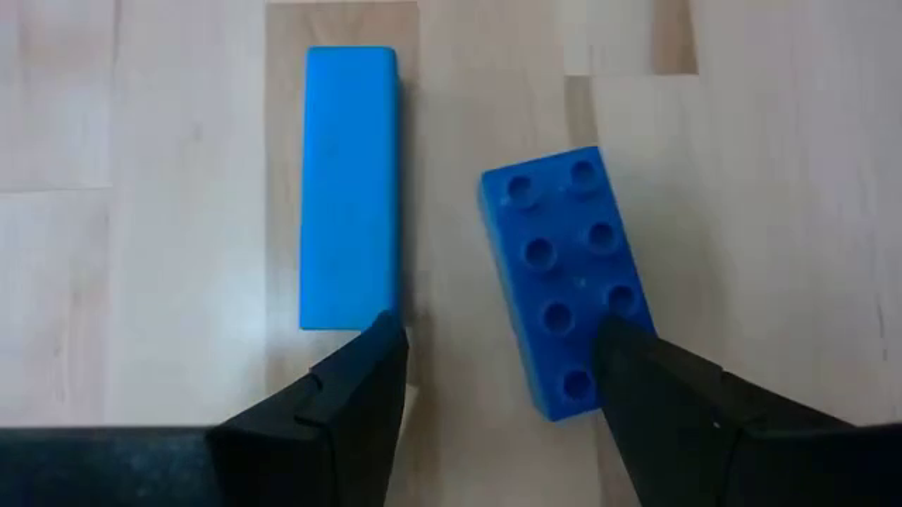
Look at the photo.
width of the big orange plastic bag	Not in frame
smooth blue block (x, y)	[350, 183]
